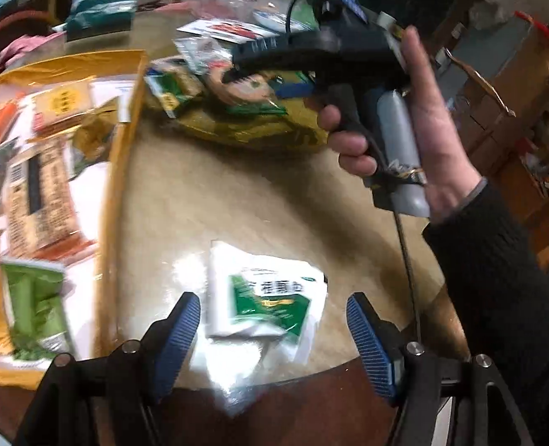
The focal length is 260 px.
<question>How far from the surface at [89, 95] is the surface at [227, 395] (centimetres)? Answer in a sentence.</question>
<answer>As the crow flies, the surface at [227, 395] to the surface at [89, 95] is 29.7 cm.</answer>
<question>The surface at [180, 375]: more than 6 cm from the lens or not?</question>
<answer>yep</answer>
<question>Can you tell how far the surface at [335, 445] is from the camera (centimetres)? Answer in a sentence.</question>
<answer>The picture puts the surface at [335, 445] at a depth of 14.3 cm.</answer>
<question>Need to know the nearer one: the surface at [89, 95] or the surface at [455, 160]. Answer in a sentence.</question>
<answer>In this photo, of the surface at [89, 95] and the surface at [455, 160], the one closer to the camera is the surface at [455, 160].</answer>
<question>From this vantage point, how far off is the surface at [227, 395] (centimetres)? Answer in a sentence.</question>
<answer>Relative to the camera, the surface at [227, 395] sits at a depth of 14.8 cm.</answer>
